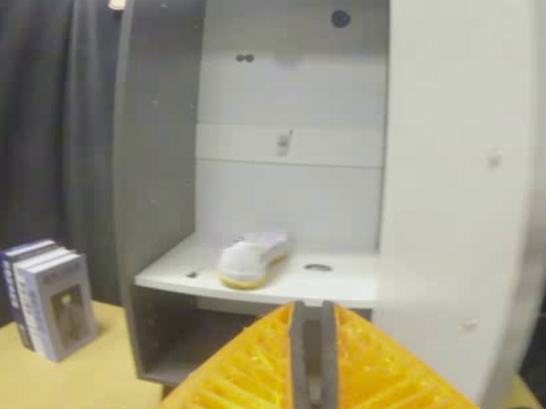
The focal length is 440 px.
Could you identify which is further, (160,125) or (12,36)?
(12,36)

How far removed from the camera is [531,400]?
63.1 centimetres

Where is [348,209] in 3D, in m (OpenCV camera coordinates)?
(0.137, 0.013, 0.801)

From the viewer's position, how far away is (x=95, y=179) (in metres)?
1.14

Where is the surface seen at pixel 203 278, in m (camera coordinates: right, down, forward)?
(-0.099, 0.121, 0.610)

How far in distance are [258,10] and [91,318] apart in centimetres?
78.7

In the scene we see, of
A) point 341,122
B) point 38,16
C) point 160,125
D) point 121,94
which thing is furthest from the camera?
point 38,16

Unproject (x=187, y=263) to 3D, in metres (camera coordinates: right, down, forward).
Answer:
(-0.132, 0.106, 0.664)

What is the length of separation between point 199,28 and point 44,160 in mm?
662

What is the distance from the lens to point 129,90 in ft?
1.71

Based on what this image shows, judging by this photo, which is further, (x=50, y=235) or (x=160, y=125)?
(x=50, y=235)

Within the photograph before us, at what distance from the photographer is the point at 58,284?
75.4cm

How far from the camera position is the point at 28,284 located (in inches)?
27.60

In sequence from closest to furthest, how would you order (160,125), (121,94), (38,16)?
1. (121,94)
2. (160,125)
3. (38,16)

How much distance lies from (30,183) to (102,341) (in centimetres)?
51.8

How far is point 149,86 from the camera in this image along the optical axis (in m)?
0.58

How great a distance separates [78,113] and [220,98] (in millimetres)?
539

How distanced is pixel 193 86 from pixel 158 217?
28.3 centimetres

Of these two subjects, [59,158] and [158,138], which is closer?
[158,138]

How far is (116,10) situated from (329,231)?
0.88 meters

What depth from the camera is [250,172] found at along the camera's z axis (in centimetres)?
81.3

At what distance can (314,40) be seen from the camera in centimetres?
73.5

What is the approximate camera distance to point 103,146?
1.11m
